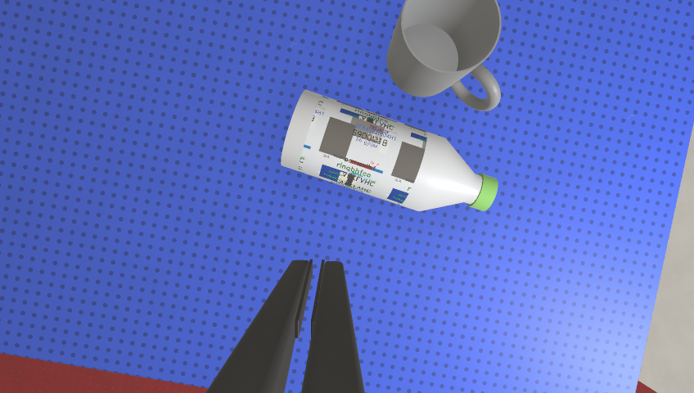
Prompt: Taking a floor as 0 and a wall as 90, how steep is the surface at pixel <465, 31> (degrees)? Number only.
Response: 88

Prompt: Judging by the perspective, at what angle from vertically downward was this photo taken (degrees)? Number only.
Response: 3

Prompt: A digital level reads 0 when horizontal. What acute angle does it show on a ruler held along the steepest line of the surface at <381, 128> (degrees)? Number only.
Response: 35

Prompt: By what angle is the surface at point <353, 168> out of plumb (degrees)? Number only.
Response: 58

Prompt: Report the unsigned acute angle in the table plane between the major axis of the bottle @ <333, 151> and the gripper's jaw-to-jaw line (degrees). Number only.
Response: 17

